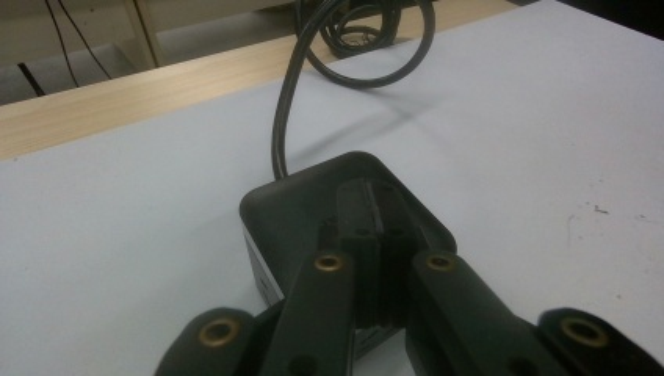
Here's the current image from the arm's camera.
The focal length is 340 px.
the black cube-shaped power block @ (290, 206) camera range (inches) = 4.7
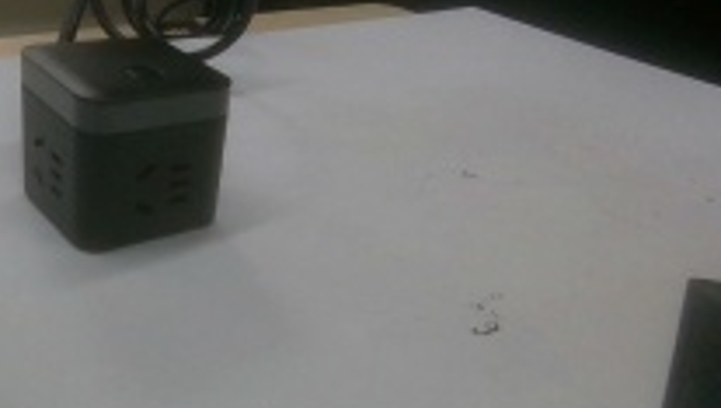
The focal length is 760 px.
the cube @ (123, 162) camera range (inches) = 9.6
